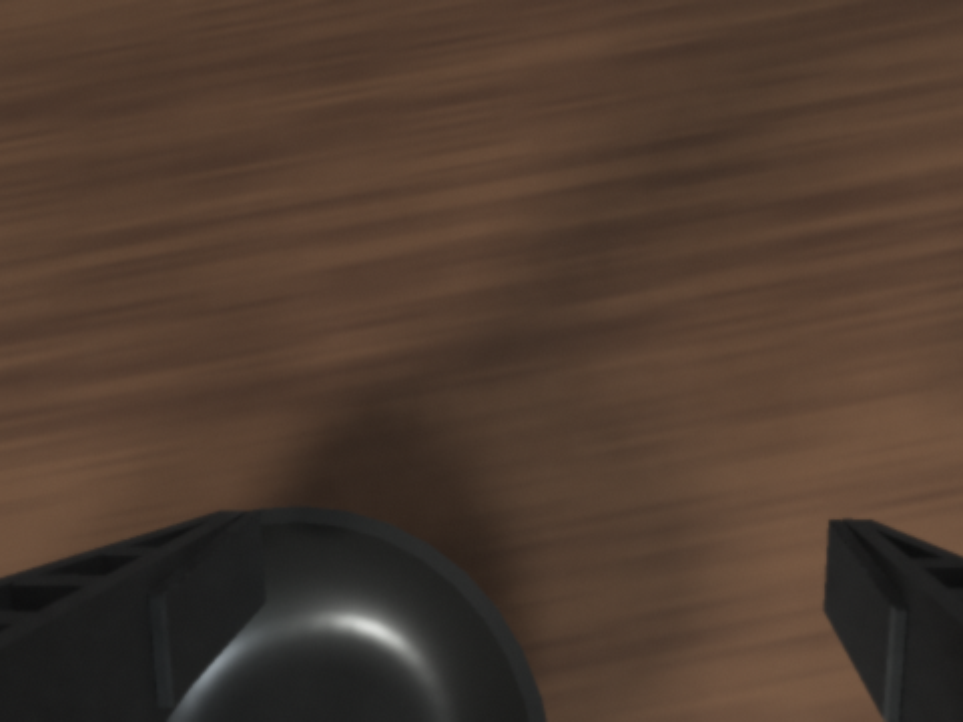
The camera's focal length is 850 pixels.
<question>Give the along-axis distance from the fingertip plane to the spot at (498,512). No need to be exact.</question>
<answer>About 4 centimeters, forward only.</answer>
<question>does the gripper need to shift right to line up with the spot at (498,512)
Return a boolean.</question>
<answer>False</answer>
